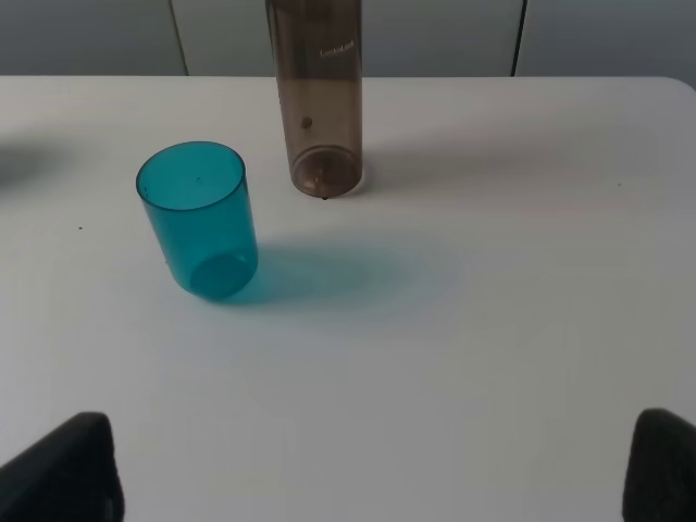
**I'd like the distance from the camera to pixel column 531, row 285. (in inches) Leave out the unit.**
18.9

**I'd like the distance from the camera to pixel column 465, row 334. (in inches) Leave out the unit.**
17.7

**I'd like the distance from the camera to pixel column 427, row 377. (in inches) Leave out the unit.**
16.8

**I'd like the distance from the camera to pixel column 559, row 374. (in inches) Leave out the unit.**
16.8

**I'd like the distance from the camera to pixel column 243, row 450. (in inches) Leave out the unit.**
15.5

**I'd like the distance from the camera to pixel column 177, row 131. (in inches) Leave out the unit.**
24.4

